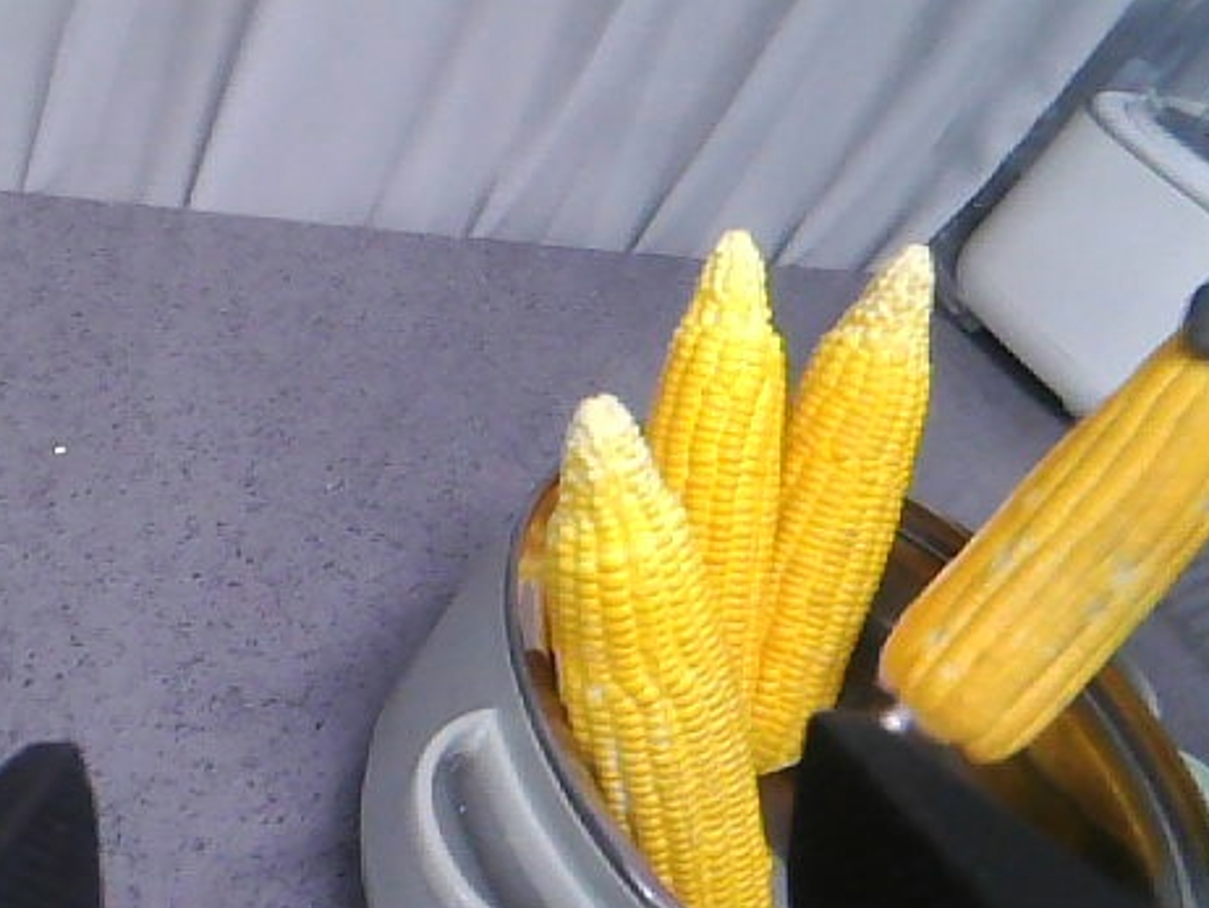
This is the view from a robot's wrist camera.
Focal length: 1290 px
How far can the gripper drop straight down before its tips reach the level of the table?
roughly 27.3 centimetres

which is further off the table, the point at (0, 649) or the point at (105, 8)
the point at (105, 8)

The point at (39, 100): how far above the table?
roughly 4.7 centimetres

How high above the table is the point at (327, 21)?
roughly 11.6 centimetres

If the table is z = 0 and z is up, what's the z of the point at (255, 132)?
roughly 4.9 centimetres

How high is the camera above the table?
roughly 36.8 centimetres

